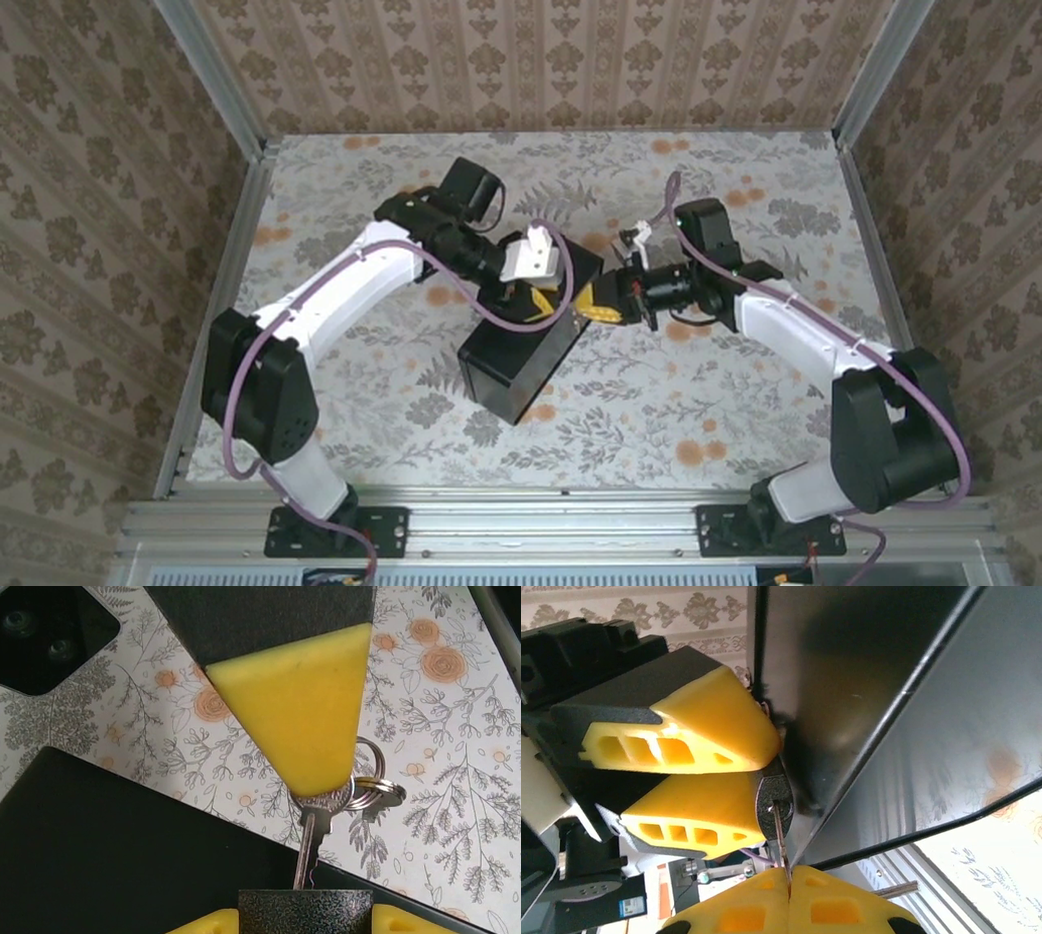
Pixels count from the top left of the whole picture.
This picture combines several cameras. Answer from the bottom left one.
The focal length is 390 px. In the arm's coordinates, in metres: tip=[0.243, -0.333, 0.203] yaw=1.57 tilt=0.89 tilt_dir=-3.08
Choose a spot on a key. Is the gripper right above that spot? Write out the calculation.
Key: at (311, 836)
Where the gripper would land: (304, 927)
Offset right in the image ≈ 0.002 m
Offset up in the image ≈ 0.022 m
Image right, in the arm's axes = (cos(yaw), sin(yaw)) = (cos(1.57), sin(1.57)) = (0.001, 1.000)
Image up, in the arm's axes = (-sin(yaw), cos(yaw)) = (-1.000, 0.001)
Move = offset right × image right + offset up × image up = 0.002 × (0.001, 1.000) + 0.022 × (-1.000, 0.001) = (-0.022, 0.002) m
Target = tip + move = (0.243, -0.333) + (-0.022, 0.002) = (0.221, -0.331) m
Distance to move = √((-0.022)² + 0.002²) = 0.022 m
Lined up (within 0.02 m)? 0.022 ≥ 0.02, so no
